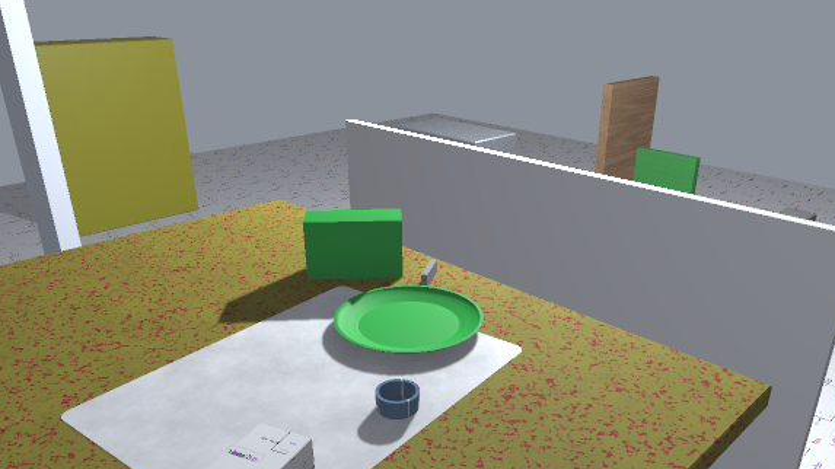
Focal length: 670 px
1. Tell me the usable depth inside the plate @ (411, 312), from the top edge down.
11 mm
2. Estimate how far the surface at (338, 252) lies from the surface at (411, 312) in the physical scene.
168 mm
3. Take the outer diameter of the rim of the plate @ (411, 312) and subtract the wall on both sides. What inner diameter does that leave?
183 mm
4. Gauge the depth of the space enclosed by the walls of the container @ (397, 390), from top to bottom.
19 mm
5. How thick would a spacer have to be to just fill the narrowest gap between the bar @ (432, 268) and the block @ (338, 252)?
36 mm
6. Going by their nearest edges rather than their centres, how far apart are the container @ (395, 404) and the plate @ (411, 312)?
66 mm
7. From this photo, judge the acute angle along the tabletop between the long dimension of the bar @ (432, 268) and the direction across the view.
75 degrees
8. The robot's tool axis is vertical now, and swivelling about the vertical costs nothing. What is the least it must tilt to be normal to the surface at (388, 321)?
0 degrees
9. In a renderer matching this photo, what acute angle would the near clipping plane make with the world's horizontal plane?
70 degrees
